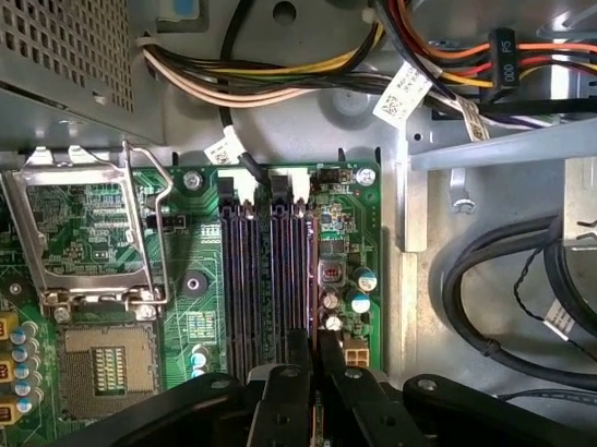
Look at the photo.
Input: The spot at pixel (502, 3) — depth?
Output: About 13.7 centimetres
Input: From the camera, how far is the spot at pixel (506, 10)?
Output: About 14.3 centimetres
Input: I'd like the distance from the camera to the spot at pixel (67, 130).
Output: About 11.7 centimetres
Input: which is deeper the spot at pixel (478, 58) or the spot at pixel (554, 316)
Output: The spot at pixel (554, 316)
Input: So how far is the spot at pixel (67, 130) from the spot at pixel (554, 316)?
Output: About 21.4 centimetres
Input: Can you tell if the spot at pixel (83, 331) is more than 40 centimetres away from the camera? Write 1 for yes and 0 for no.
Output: 0
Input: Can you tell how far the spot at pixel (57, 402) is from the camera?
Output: About 18.0 centimetres
